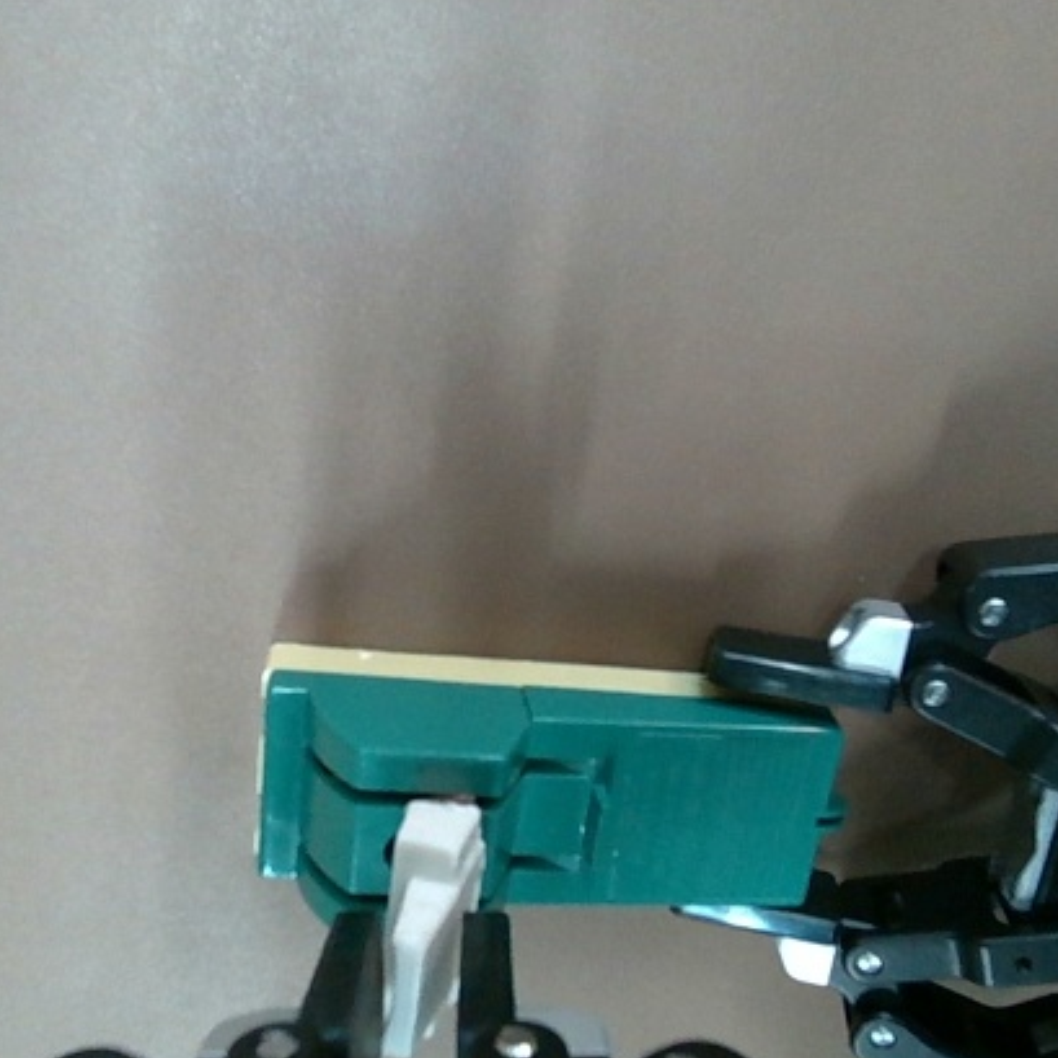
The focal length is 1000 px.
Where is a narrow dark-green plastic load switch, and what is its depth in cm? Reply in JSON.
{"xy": [629, 787], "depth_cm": 20.3}
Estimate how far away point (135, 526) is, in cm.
20.8
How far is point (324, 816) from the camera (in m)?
0.189
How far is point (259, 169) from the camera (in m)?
0.189
